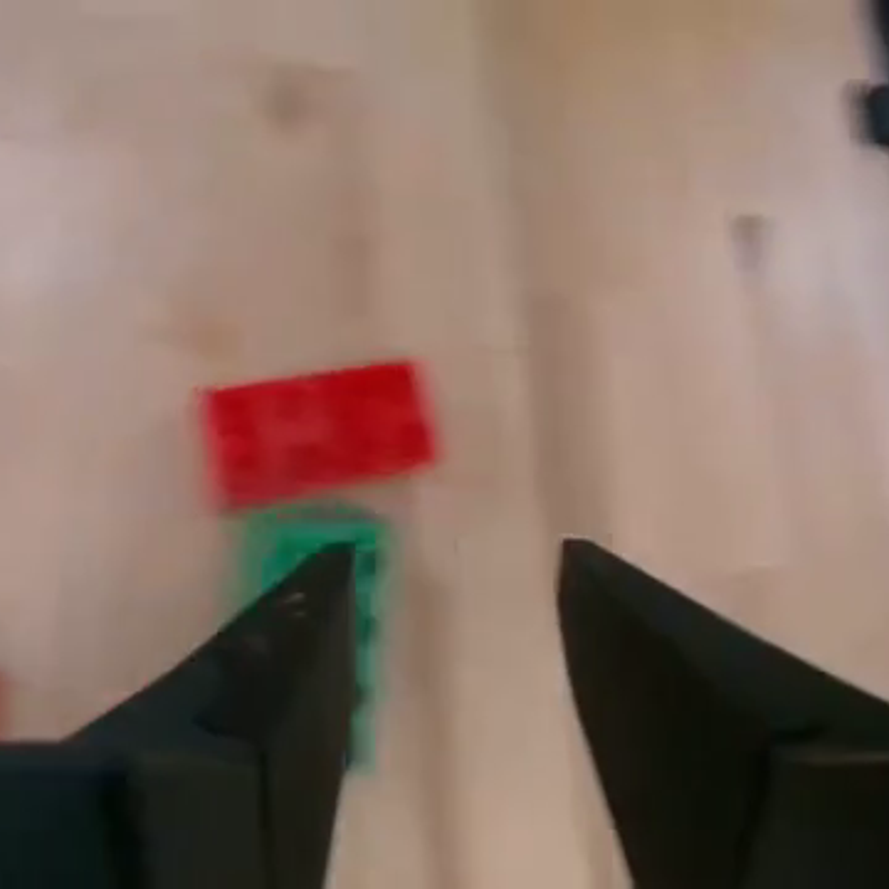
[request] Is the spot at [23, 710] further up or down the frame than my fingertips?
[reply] down
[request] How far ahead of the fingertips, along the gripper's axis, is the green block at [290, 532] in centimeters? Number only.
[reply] 10.9
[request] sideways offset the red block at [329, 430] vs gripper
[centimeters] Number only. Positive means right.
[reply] -2.5
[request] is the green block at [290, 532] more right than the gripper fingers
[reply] nope
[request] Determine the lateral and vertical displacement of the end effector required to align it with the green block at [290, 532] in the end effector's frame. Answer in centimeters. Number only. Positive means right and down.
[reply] -3.6, 4.3
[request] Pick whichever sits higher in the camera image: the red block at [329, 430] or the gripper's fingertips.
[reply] the red block at [329, 430]
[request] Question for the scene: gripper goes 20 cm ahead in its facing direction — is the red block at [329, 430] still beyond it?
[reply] nope
